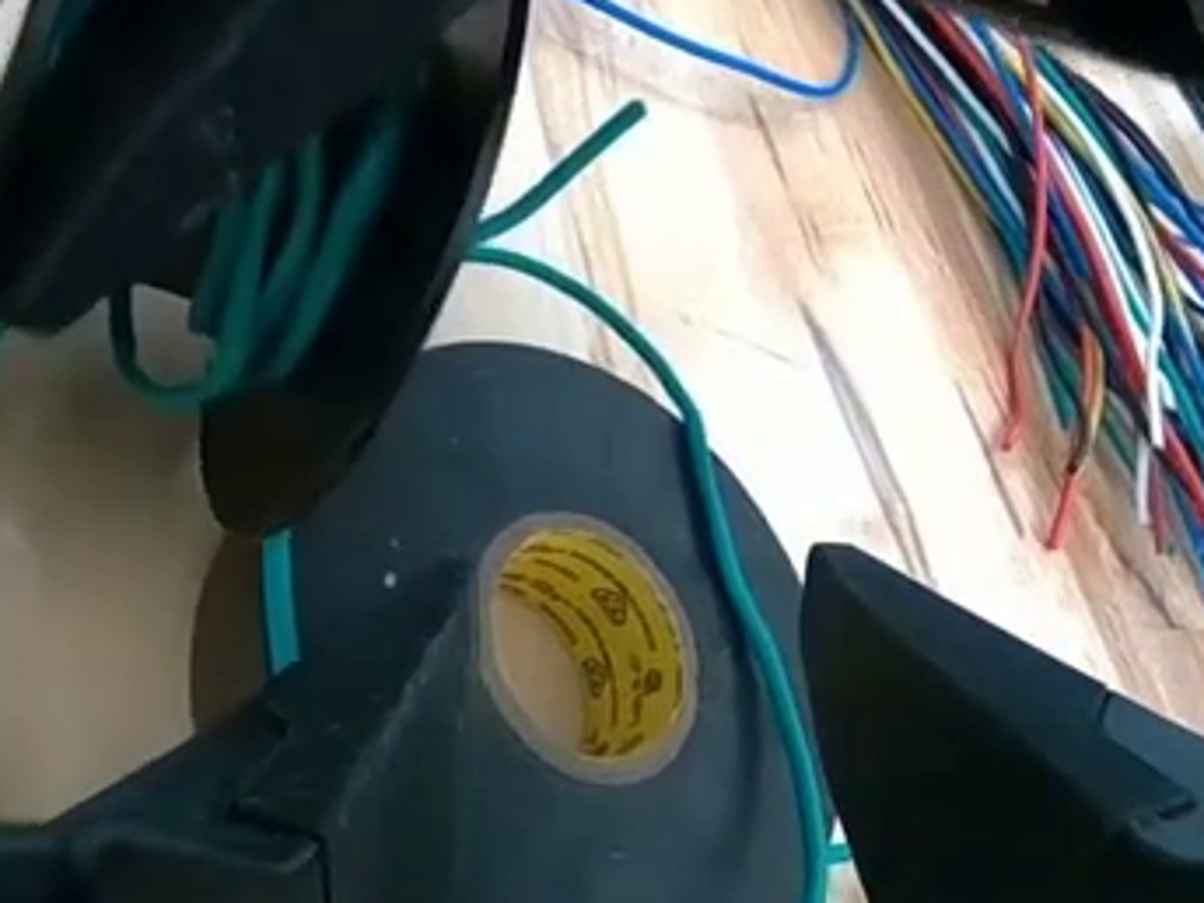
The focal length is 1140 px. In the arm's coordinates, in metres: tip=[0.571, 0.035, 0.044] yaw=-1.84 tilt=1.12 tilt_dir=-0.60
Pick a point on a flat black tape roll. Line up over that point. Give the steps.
Flat black tape roll: at (596, 645)
Going straight down, the gripper lands at: (523, 694)
Gap right in the image: about 0.009 m
Gap up in the image: about 0.008 m
Image right, in the arm's axes = (cos(yaw), sin(yaw)) = (cos(-1.84), sin(-1.84)) = (-0.266, -0.964)
Image up, in the arm's axes = (-sin(yaw), cos(yaw)) = (0.964, -0.266)
Move = gap right * image right + gap up * image up = 0.009 * (-0.266, -0.964) + 0.008 * (0.964, -0.266) = (0.005, -0.011) m
New position = tip + move = (0.571, 0.035) + (0.005, -0.011) = (0.576, 0.024) m
Distance to move = sqrt(0.005^2 + (-0.011)^2) = 0.012 m
Lined up before the move (within 0.02 m)? 0.012 < 0.02, so yes
